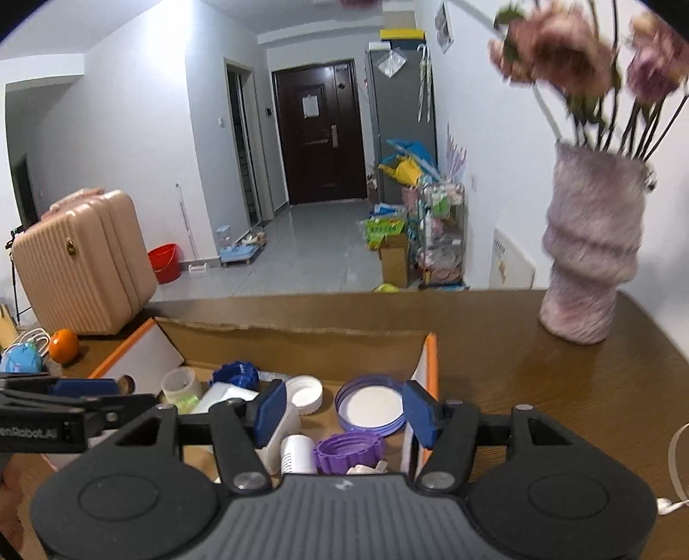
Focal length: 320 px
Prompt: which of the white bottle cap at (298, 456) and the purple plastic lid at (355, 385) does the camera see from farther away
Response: The purple plastic lid

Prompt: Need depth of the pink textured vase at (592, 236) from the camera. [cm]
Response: 26.0 centimetres

